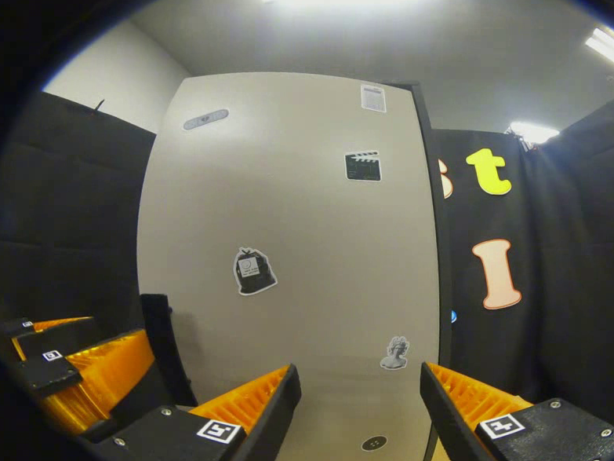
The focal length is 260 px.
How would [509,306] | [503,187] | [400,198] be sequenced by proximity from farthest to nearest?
[503,187] > [509,306] > [400,198]

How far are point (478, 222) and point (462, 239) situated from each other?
11.6 cm

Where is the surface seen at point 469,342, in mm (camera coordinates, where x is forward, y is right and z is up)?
(661, 555, -444)

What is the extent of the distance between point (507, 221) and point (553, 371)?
28.54 inches

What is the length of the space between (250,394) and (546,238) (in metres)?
1.11

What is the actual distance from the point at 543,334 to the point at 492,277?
35.4 centimetres

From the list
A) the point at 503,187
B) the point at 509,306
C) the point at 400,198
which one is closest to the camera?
the point at 400,198

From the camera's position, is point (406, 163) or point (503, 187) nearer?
point (406, 163)

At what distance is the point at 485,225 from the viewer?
2.621ft

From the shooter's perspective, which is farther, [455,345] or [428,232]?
[455,345]

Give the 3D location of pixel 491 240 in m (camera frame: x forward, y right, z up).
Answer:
(0.767, 0.691, -0.028)

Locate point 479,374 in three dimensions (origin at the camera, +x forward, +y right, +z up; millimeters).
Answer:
(600, 596, -583)

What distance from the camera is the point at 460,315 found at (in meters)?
0.71

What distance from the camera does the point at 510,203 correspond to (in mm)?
790

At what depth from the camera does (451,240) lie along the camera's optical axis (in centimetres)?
82.1

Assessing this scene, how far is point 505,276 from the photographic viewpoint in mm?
697

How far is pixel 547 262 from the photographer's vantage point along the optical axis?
620 mm

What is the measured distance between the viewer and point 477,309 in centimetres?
69.4

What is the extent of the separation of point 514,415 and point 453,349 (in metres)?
0.86

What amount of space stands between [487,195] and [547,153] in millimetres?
418

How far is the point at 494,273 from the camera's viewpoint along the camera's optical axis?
717 mm

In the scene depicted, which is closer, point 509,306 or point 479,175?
point 509,306

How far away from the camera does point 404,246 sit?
0.826 ft
